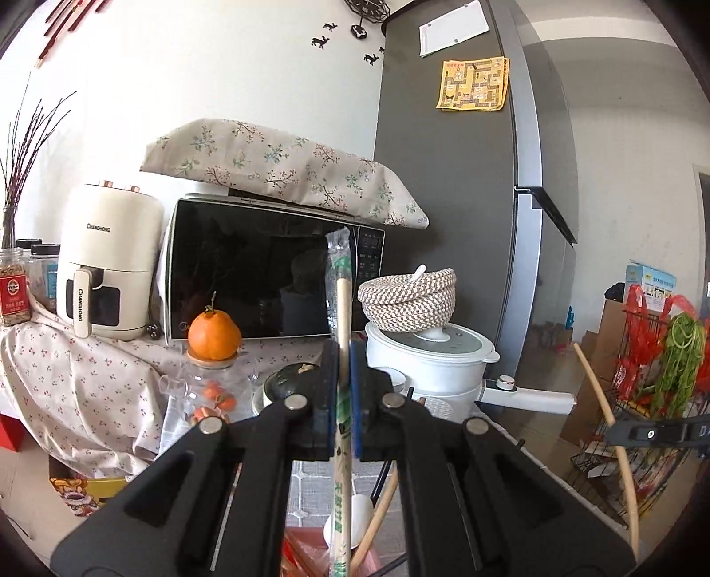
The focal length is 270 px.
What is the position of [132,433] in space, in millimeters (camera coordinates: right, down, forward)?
(-415, 304, 352)

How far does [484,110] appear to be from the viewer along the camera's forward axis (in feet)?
1.833

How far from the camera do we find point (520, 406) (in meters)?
0.372

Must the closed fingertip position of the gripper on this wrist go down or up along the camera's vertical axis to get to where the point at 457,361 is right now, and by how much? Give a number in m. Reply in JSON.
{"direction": "down", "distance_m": 0.081}

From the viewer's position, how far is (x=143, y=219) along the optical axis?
1.340ft

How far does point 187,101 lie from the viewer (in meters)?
0.585

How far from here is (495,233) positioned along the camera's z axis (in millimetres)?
566

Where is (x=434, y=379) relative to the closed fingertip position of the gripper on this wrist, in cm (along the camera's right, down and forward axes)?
(13.1, 10.9, 22.8)

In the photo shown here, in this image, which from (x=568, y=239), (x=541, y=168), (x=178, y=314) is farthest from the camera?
(x=568, y=239)

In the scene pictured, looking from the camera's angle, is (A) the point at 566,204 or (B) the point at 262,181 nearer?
(B) the point at 262,181

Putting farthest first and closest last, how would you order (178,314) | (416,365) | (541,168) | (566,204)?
(566,204), (541,168), (178,314), (416,365)

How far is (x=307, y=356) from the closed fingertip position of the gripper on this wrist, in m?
0.492

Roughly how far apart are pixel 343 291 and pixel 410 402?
0.060 metres

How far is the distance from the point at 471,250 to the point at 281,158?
0.486 metres

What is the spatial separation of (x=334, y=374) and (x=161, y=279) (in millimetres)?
468

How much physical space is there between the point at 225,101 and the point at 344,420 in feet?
2.918

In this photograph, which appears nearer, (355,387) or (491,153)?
(355,387)

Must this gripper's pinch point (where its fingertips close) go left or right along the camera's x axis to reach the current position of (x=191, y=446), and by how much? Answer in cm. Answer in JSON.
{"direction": "left", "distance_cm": 4.0}

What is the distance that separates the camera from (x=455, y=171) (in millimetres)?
655

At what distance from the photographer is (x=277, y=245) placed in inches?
19.29

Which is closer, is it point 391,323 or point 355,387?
point 355,387

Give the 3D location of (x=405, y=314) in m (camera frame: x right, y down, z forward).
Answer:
(0.095, 0.053, 0.408)

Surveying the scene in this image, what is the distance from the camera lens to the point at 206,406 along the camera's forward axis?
1.197 feet

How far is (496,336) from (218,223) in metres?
0.625

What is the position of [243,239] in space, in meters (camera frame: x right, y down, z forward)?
(-0.173, -0.070, 0.450)

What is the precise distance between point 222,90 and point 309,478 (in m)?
0.975

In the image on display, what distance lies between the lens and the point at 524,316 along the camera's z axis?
500 mm
